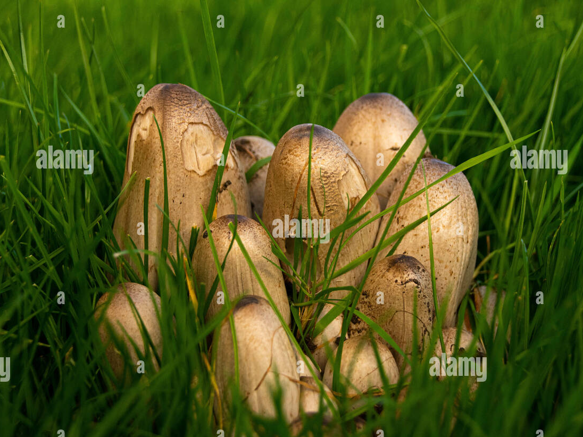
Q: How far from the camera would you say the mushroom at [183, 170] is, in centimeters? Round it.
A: 29cm
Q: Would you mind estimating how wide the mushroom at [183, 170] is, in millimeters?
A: 40mm
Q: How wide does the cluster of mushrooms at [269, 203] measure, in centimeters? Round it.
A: 12cm
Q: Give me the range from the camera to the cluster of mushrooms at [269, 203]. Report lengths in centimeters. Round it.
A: 30cm
